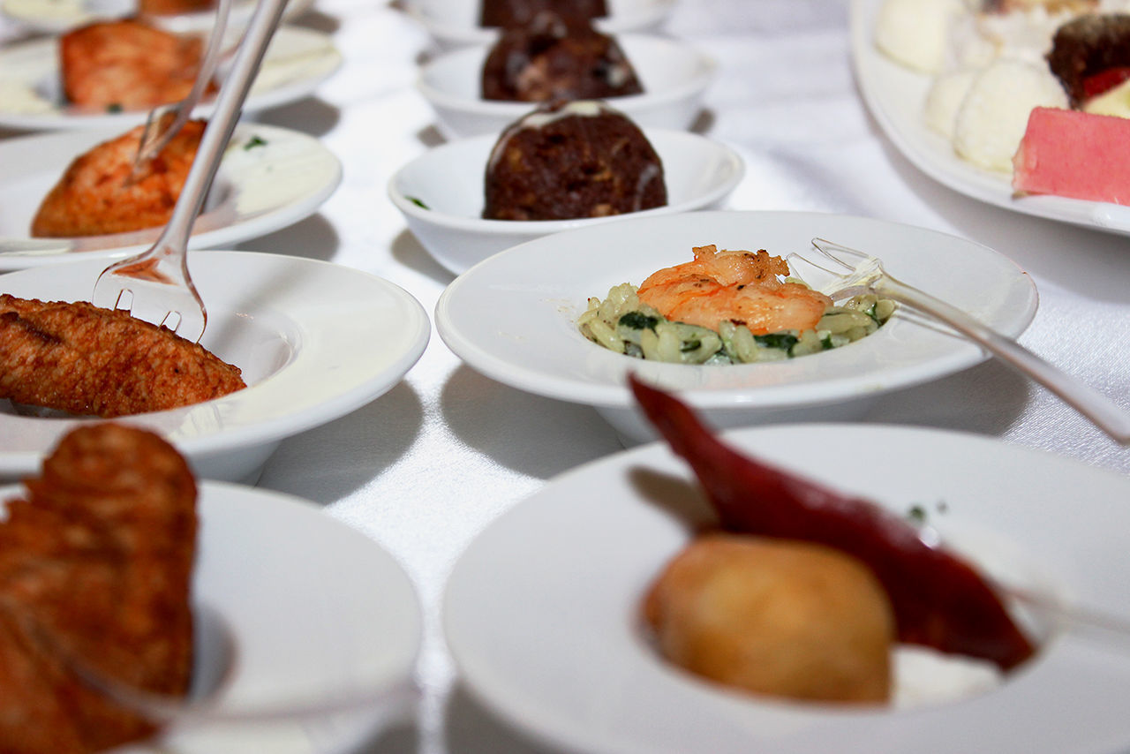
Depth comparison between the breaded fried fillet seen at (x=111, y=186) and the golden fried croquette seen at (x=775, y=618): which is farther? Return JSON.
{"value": "breaded fried fillet"}
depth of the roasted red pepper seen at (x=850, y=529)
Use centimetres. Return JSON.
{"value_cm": 33.1}
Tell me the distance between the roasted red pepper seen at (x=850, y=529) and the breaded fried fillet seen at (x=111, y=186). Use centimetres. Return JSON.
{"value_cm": 33.0}
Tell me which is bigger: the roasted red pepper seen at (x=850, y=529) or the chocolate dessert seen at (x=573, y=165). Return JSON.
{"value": "roasted red pepper"}
